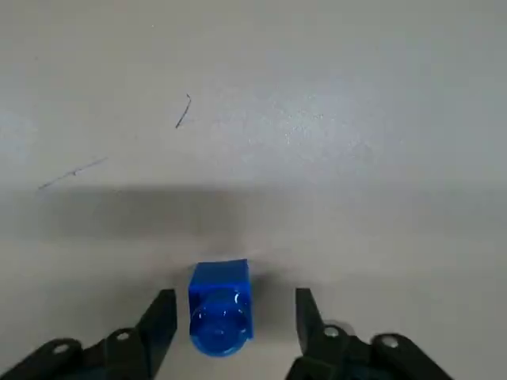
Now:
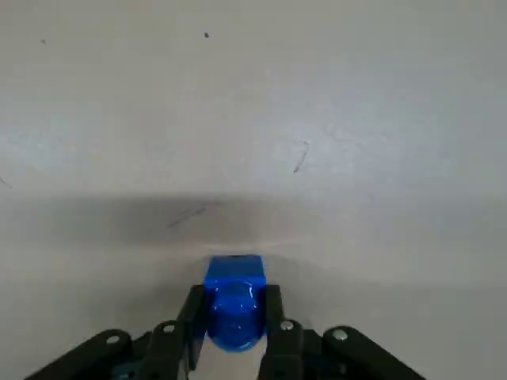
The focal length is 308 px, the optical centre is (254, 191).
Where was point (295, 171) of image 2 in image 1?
[175, 124]
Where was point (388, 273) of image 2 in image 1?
[279, 233]
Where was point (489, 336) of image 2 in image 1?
[383, 294]
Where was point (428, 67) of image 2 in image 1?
[318, 10]
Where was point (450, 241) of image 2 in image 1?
[344, 198]
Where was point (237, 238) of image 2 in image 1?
[114, 199]
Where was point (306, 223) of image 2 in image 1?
[190, 181]
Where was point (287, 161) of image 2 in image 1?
[166, 114]
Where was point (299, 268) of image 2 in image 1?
[183, 230]
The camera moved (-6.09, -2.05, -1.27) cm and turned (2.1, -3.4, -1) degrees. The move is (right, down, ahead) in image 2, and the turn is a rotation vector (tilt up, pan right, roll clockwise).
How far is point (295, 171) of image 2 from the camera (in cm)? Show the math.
In image 1: (175, 124)
Lens distortion: small
Corrected for the turn = (175, 124) rotated by (-2.1, 3.4, 1) degrees = (196, 135)
Disparity in x = 196 − 295 = -99 px
Pixels from centre = 196 − 254 = -58 px
Depth = (focal length × move right − pixels from centre × move ahead) ÷ disparity = (308 × (-6.09) − (-58) × (-1.27)) ÷ (-99) = (-1875.72 − 73.66) ÷ (-99) = -1949.38 ÷ (-99) = 19.7 cm
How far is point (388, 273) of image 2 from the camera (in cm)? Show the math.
In image 1: (279, 233)
Lens distortion: small
Corrected for the turn = (279, 233) rotated by (-2.1, 3.4, 1) degrees = (297, 245)
Disparity in x = 297 − 388 = -91 px
Pixels from centre = 297 − 254 = 43 px
Depth = (focal length × move right − pixels from centre × move ahead) ÷ disparity = (308 × (-6.09) − 43 × (-1.27)) ÷ (-91) = (-1875.72 − (-54.61)) ÷ (-91) = -1821.11 ÷ (-91) = 20.0 cm
